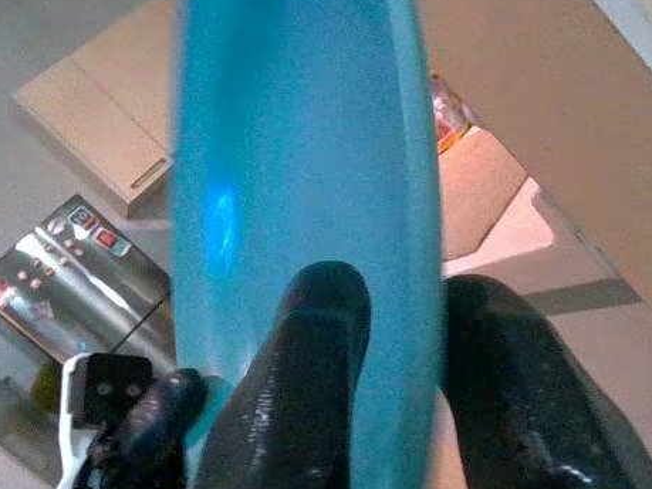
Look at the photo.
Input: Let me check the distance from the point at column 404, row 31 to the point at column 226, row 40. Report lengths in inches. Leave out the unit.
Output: 5.7
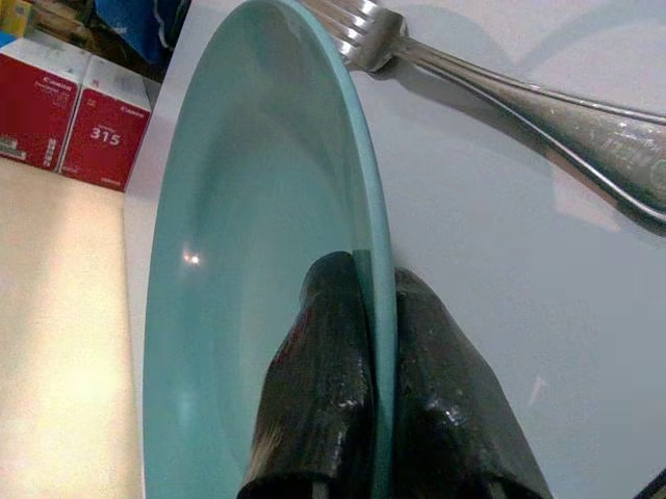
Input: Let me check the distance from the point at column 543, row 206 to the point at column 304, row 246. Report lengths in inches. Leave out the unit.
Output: 2.8
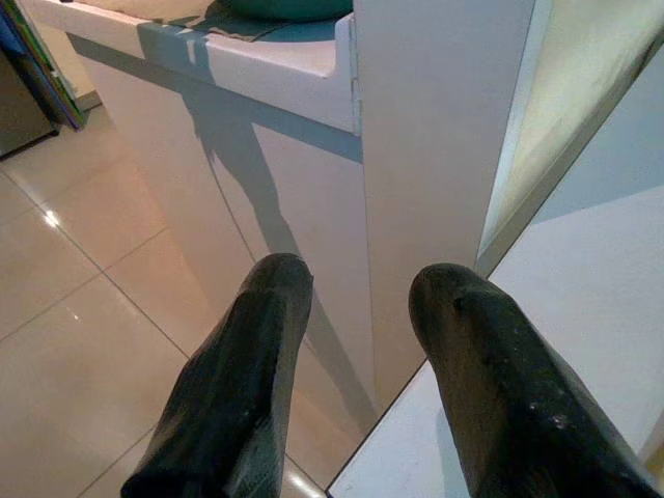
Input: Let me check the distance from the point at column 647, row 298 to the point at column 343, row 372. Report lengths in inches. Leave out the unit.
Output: 18.9
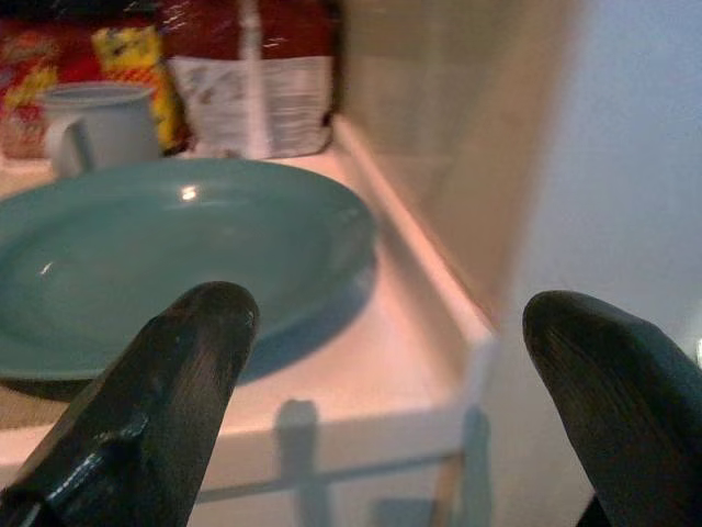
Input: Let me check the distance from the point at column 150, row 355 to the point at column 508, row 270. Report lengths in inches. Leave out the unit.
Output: 5.5
